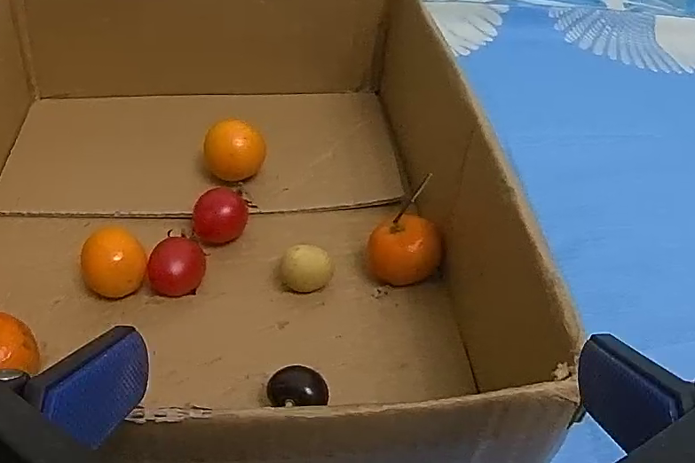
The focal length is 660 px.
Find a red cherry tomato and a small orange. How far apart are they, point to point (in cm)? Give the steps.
Red cherry tomato: pixel (219, 215), depth ≈ 36.2 cm
Small orange: pixel (111, 255), depth ≈ 32.7 cm
Gap in the image plane ≈ 5.5 cm
Depth gap = 36.2 − 32.7 = 3.5 cm
Straight-line distance = √(gap in the image plane² + depth gap²) = √(5.5² + 3.5²) = 6.5 cm
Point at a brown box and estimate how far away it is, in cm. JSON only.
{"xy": [67, 115], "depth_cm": 46.1}
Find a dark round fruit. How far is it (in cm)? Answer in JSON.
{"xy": [293, 383], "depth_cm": 27.8}
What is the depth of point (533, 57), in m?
0.630
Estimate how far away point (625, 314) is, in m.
0.380
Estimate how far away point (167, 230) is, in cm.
38.5
